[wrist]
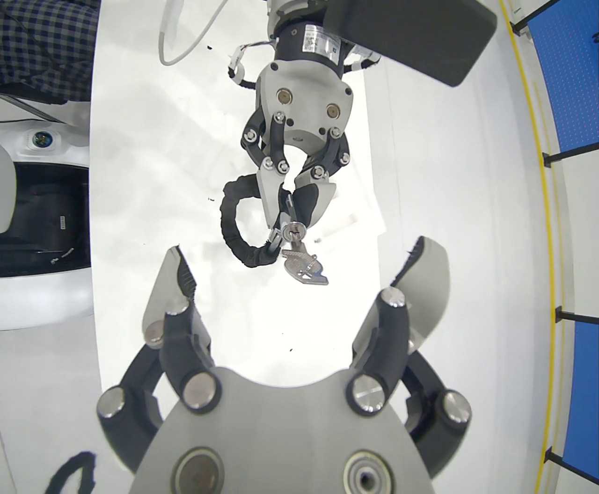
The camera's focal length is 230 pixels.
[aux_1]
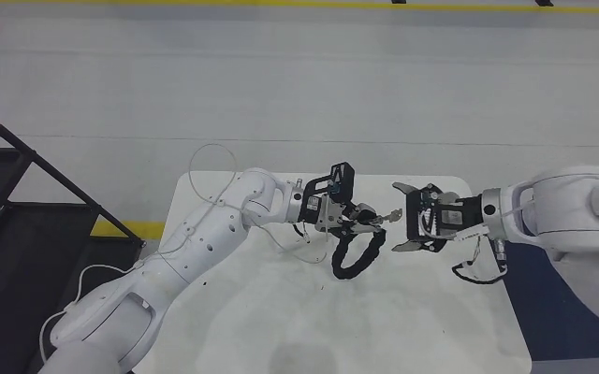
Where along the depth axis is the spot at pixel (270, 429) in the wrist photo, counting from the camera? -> 51 mm.
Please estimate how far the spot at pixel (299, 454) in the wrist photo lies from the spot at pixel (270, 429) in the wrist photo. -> 8 mm.
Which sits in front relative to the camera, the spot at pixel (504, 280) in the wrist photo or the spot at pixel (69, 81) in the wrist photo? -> The spot at pixel (69, 81) in the wrist photo.
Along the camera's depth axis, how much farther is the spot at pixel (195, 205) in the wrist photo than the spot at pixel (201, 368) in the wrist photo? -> 374 mm.
